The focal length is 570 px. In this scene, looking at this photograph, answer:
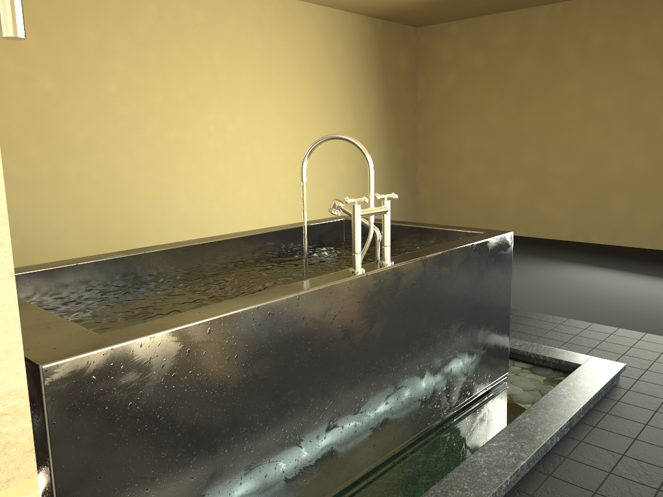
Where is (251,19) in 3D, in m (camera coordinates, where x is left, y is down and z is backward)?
(0.78, -2.16, -5.61)

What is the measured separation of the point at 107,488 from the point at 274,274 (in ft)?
4.06

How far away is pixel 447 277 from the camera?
229cm

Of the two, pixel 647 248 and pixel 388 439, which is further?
pixel 647 248

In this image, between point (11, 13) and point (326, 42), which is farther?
point (326, 42)

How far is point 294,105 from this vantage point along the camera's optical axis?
6.15 m

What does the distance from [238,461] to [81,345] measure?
0.57m

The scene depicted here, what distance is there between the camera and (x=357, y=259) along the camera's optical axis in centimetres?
192

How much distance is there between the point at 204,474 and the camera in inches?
58.5

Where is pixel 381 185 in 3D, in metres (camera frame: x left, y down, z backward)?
(-0.64, -0.70, -7.39)

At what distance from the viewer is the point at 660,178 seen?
19.5ft

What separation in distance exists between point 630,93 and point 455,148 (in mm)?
2143

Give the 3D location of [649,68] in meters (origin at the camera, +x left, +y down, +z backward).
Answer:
(-3.25, -1.75, -5.86)

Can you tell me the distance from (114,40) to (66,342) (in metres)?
3.98

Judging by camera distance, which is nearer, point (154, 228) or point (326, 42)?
point (154, 228)

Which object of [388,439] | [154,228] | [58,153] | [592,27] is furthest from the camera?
[592,27]

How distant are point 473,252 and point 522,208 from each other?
16.0 feet

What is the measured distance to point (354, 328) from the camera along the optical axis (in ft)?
6.19

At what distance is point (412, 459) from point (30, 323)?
1405mm

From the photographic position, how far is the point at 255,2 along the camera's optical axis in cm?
563

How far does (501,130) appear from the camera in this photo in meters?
7.02

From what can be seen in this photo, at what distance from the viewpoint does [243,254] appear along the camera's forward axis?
2.76 m

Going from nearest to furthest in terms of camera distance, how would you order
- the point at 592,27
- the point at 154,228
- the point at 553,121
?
the point at 154,228 < the point at 592,27 < the point at 553,121
